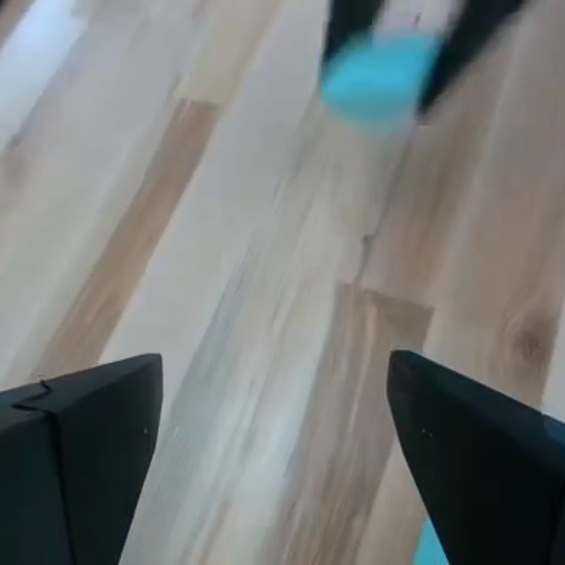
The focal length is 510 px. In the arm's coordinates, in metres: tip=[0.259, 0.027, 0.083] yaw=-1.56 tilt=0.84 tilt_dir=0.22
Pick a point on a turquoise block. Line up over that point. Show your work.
Turquoise block: at (375, 72)
Where the gripper would land: (313, 450)
Offset right in the image ≈ 0.044 m
Offset up in the image ≈ 0.159 m
Image right, in the arm's axes = (cos(yaw), sin(yaw)) = (cos(-1.56), sin(-1.56)) = (0.011, -1.000)
Image up, in the arm's axes = (-sin(yaw), cos(yaw)) = (1.000, 0.011)
Move = offset right * image right + offset up * image up = 0.044 * (0.011, -1.000) + 0.159 * (1.000, 0.011) = (0.159, -0.042) m
Goal = tip + move = (0.259, 0.027) + (0.159, -0.042) = (0.418, -0.015) m
Distance to move = sqrt(0.159^2 + (-0.042)^2) = 0.164 m
Already lined up (within 0.02 m)? 0.164 >= 0.02, so no
